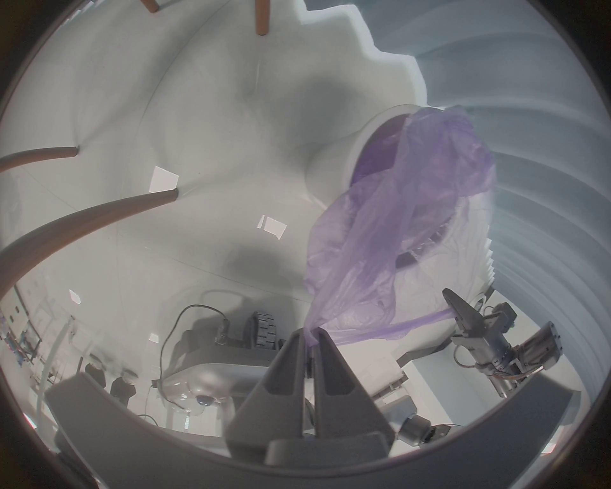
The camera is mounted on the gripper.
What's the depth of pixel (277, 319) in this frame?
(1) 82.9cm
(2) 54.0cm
(2) 54.0cm
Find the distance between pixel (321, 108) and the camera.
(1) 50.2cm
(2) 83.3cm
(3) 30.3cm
(3) 30.3cm
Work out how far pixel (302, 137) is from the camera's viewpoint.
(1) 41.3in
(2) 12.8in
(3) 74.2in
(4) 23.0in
(2) 12.8in
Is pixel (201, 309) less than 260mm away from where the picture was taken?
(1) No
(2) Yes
(1) No
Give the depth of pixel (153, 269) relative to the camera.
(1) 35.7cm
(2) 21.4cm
(1) 35.7cm
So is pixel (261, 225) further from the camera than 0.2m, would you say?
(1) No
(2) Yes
(2) Yes
